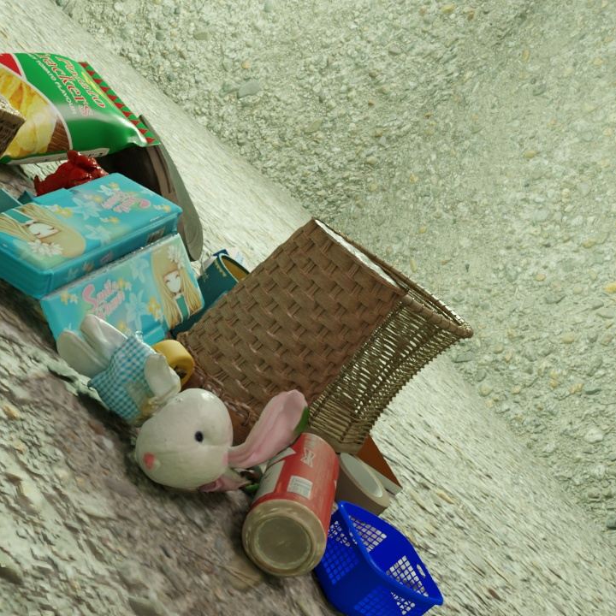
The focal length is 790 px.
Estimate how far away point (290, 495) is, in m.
0.653
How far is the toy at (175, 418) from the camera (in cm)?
61.5
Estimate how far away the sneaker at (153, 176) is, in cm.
103.3
